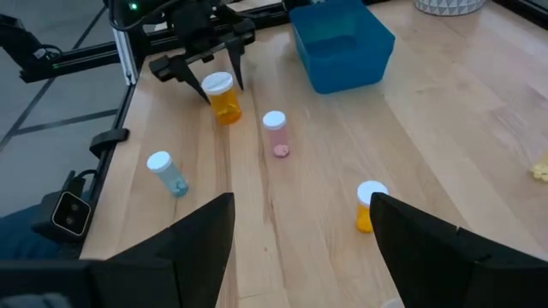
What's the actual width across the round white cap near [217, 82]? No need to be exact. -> 5 centimetres
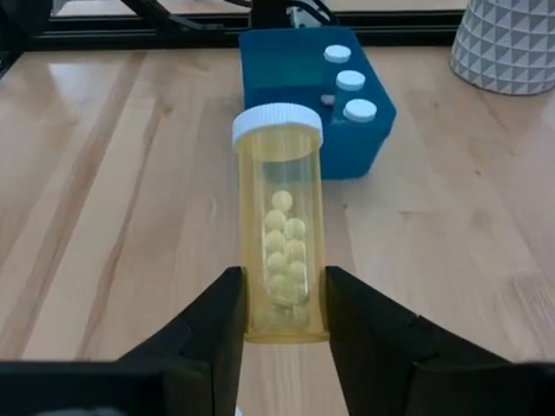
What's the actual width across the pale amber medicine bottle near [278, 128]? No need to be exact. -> 2 centimetres
